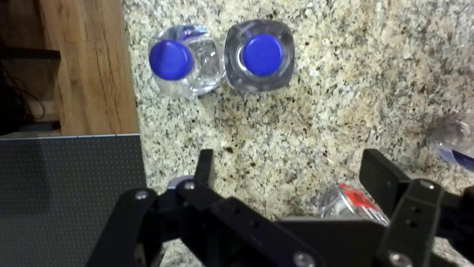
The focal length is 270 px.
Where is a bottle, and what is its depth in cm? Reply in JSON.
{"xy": [259, 47], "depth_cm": 19.3}
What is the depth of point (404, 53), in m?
0.36
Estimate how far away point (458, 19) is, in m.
0.35
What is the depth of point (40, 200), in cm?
139.3
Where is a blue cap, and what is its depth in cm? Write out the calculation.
Location: (172, 61)
Edge pixels: (149, 60), (193, 60)
Size in the image = 193 - 149 = 44 px
True size ~ 3.2 cm
Depth = focal length * true size / size in the image = 270 * 3.2 / 44 = 19.6 cm
